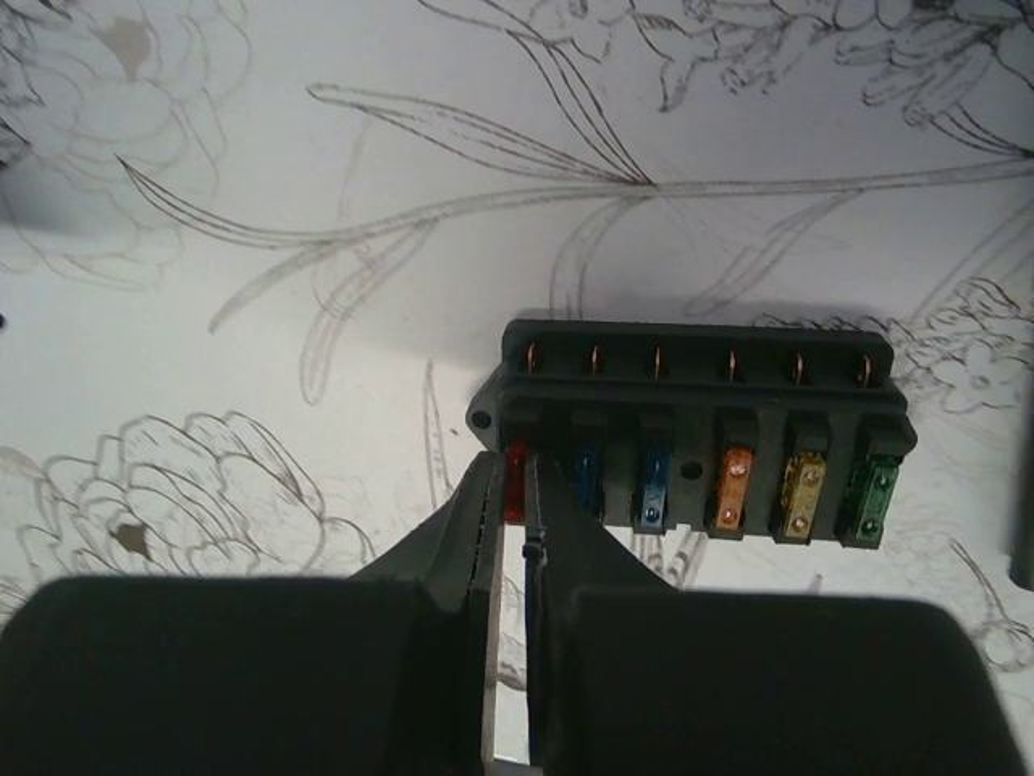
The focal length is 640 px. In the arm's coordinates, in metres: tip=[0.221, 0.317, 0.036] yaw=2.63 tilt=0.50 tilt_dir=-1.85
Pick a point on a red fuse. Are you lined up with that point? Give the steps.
Red fuse: pixel (519, 448)
Spot straight below the gripper: (509, 431)
Error right in the picture ≈ 0.005 m
Error up in the picture ≈ 0.005 m (measured in the arm's xy plane; from this camera angle, the point appears below the landing spot)
Picture right, in the arm's axes = (cos(yaw), sin(yaw)) = (cos(2.63), sin(2.63)) = (-0.872, 0.490)
Picture up, in the arm's axes = (-sin(yaw), cos(yaw)) = (-0.490, -0.872)
Move = error right × picture right + error up × picture up = 0.005 × (-0.872, 0.490) + 0.005 × (-0.490, -0.872) = (-0.007, -0.002) m
Goal = tip + move = (0.221, 0.317) + (-0.007, -0.002) = (0.214, 0.315) m
Distance to move = √((-0.007)² + (-0.002)²) = 0.007 m
Lined up (within 0.02 m)? 0.007 < 0.02, so yes
